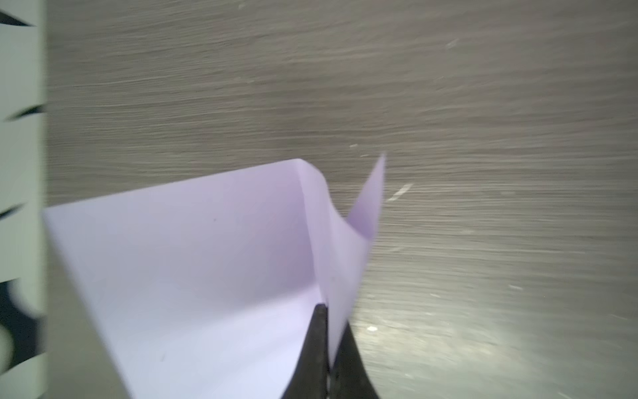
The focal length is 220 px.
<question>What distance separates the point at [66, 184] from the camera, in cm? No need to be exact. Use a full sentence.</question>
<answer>The point at [66, 184] appears at a camera distance of 27 centimetres.</answer>
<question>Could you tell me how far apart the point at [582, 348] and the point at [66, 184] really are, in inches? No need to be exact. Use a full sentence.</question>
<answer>From the point at [582, 348] to the point at [66, 184] it is 21 inches.</answer>
